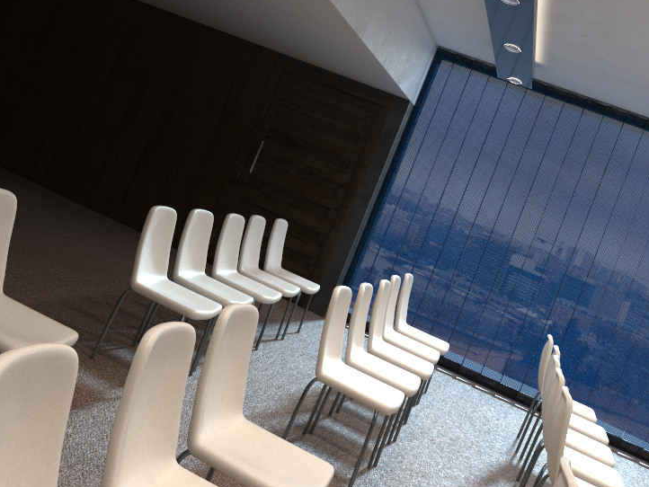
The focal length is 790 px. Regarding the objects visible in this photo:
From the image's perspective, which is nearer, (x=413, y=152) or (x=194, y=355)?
(x=194, y=355)

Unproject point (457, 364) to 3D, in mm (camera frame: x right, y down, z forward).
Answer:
(1370, 1218, 8348)

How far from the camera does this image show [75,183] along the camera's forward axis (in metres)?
9.18

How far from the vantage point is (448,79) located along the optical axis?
834cm

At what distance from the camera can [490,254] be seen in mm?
8245

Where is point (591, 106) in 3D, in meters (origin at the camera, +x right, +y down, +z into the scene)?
(2.76, -1.40, 7.98)

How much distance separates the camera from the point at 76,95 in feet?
30.2

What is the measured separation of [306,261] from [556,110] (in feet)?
10.1

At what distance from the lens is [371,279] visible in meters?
8.55

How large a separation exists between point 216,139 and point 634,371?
16.2ft

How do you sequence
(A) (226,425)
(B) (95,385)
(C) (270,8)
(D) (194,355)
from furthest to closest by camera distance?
(C) (270,8)
(D) (194,355)
(B) (95,385)
(A) (226,425)

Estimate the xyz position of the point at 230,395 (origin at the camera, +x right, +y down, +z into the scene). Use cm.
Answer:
(-35, 56, 308)

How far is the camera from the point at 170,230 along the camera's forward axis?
4.87 meters

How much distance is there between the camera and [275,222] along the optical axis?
22.6 ft

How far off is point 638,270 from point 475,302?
1.64m

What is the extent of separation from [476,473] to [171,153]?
509 cm

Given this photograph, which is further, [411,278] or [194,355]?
[411,278]

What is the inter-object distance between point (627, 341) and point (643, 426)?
2.60ft

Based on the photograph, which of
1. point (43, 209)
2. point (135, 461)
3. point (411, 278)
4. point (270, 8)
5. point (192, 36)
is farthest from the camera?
point (192, 36)

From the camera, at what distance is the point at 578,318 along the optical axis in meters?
8.03

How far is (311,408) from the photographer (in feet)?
17.4

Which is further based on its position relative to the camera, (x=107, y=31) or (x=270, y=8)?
(x=107, y=31)

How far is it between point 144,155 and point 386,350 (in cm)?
450
